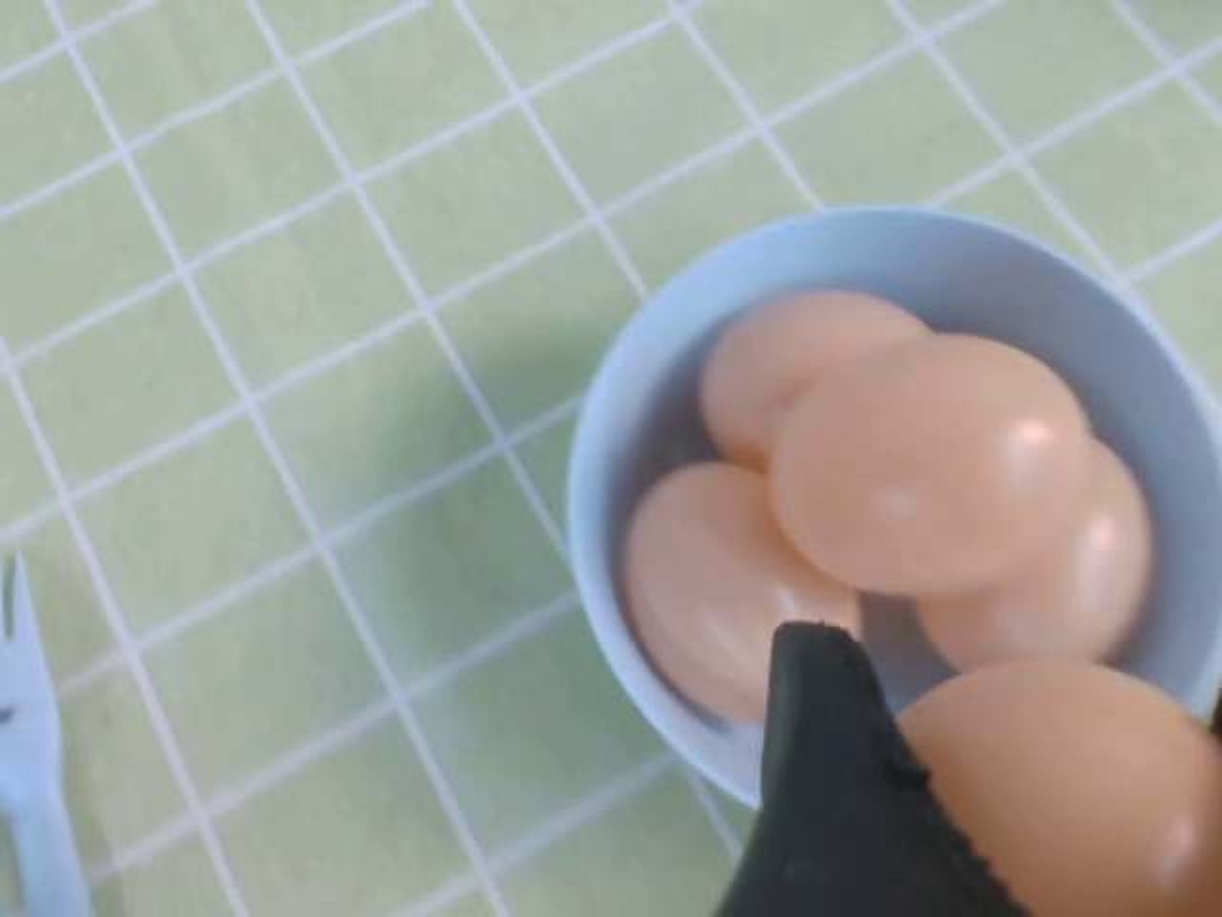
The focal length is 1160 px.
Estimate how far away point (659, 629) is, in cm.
23.1
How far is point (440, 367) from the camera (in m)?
0.300
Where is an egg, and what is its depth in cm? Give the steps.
Location: (715, 577)
Opposite edges: (645, 652), (785, 541)
Span in the image = √((785 − 645)² + (652 − 541)²) = 179 px
True span ≈ 3.6 cm
Depth = focal length × true span / span in the image = 1160 × 3.6 / 179 = 23.3 cm
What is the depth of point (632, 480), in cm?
24.9
